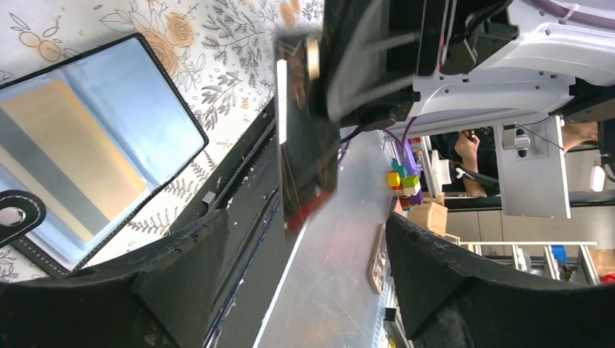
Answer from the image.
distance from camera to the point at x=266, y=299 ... 340 mm.
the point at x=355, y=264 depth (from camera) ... 571 mm.
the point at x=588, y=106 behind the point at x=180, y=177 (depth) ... 106 mm.
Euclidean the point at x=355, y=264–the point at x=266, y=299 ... 267 mm.
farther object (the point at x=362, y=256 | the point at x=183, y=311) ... The point at x=362, y=256.
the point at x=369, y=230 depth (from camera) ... 660 mm.
